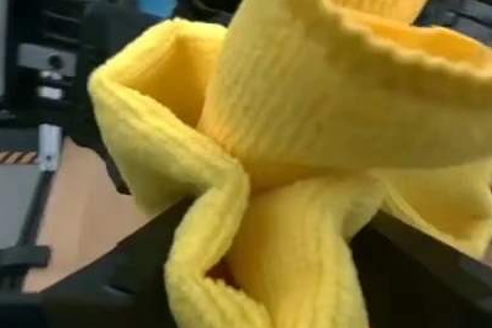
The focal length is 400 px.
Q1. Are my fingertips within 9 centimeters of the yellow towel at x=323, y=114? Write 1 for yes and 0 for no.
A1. 1

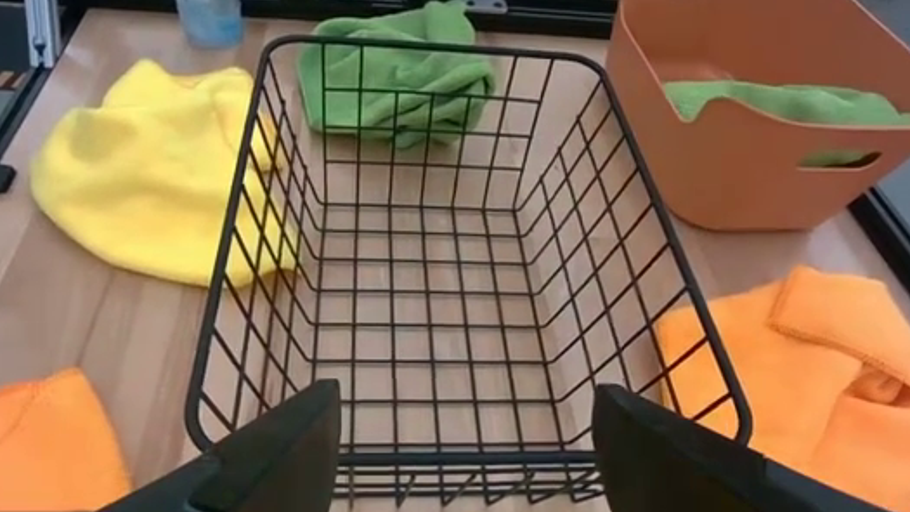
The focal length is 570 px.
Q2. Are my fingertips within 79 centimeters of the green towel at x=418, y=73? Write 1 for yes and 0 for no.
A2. 1

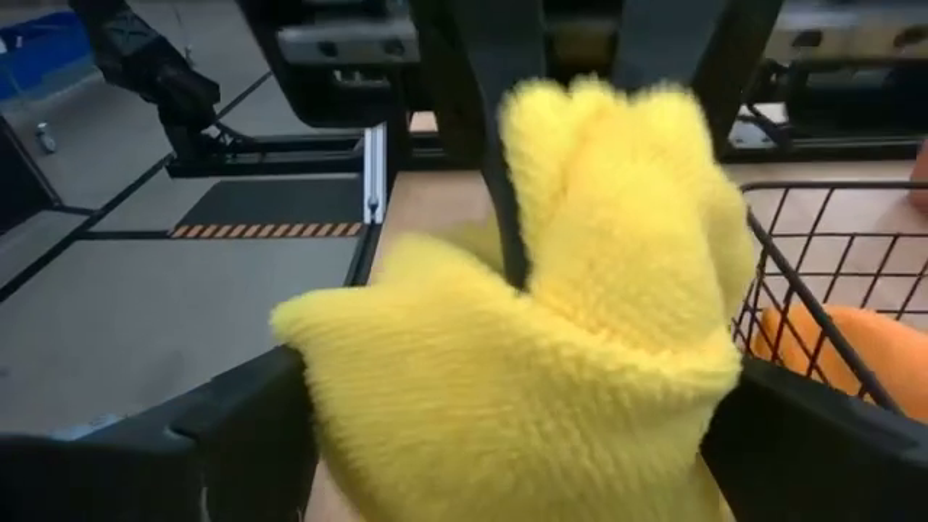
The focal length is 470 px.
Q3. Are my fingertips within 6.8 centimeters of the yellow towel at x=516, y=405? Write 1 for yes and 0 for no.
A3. 1

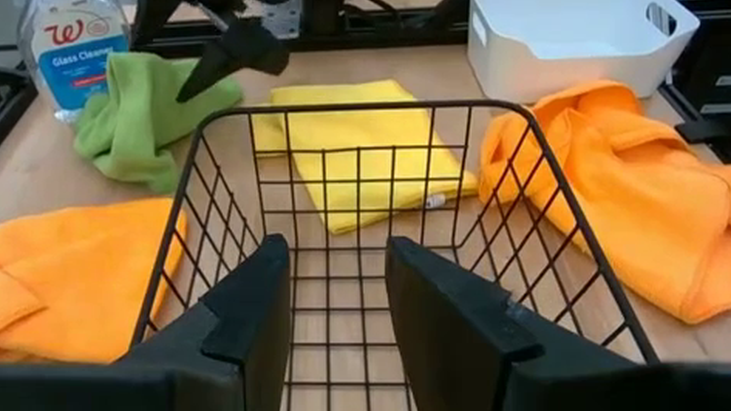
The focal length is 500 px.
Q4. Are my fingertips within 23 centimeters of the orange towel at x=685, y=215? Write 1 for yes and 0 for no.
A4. 0

